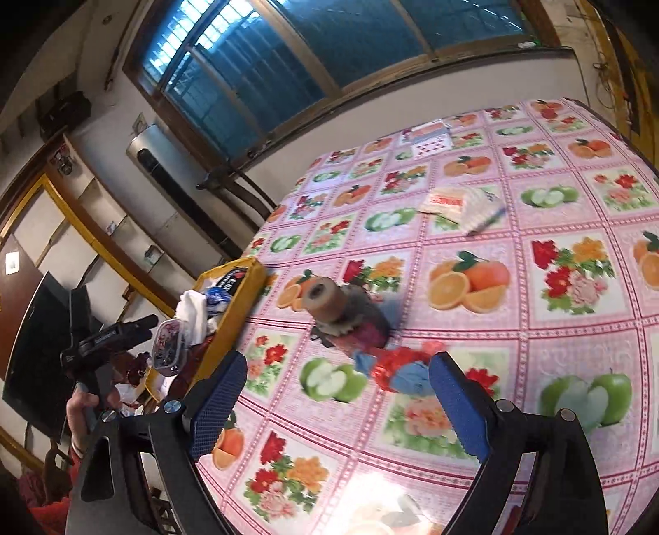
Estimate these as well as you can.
Between the surface at (402, 180) and the surface at (212, 110), the lens is nearest to the surface at (402, 180).
The surface at (231, 355) lies at roughly 10.4 centimetres from the camera.
The camera is separated from the surface at (368, 75) by 108.8 centimetres.
Along the camera's viewing axis, the surface at (347, 391) is 23.3 centimetres out.
The distance separating the surface at (402, 180) and the surface at (231, 355) is roughly 44.1 centimetres.
